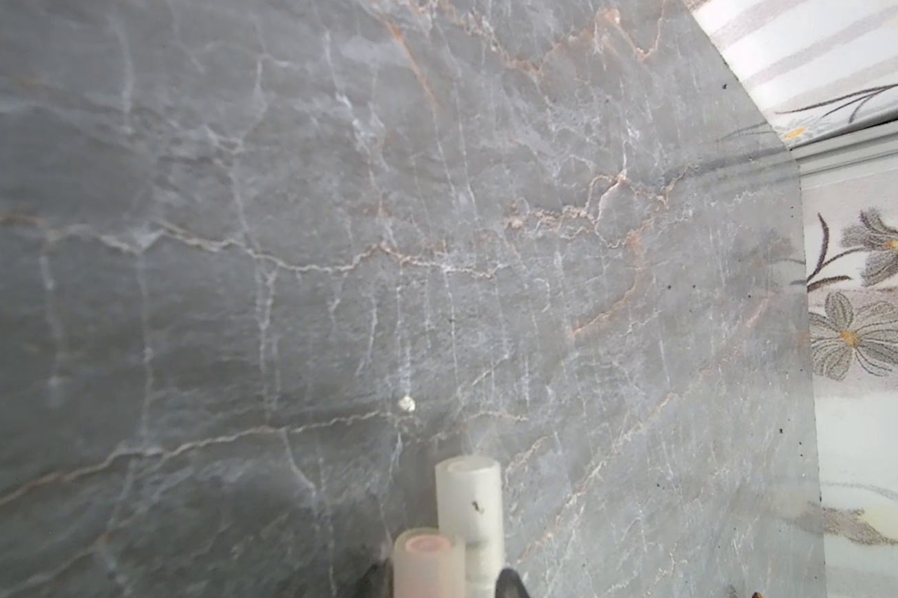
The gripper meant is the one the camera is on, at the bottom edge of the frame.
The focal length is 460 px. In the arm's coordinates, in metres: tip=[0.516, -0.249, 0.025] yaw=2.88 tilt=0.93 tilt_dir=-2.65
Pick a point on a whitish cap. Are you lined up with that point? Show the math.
Whitish cap: at (469, 511)
Where the gripper would land if it went straight down: (434, 591)
Gap right in the image ~ 0.011 m
Gap up in the image ~ 0.012 m
Image right, in the arm's axes = (cos(yaw), sin(yaw)) = (cos(2.88), sin(2.88)) = (-0.966, 0.259)
Image up, in the arm's axes = (-sin(yaw), cos(yaw)) = (-0.259, -0.966)
Move = gap right * image right + gap up * image up = 0.011 * (-0.966, 0.259) + 0.012 * (-0.259, -0.966) = (-0.014, -0.009) m
Goal = tip + move = (0.516, -0.249) + (-0.014, -0.009) = (0.502, -0.258) m
Length of the move = sqrt((-0.014)**2 + (-0.009)**2) = 0.017 m
Lined up (within 0.02 m)? 0.017 < 0.02, so yes
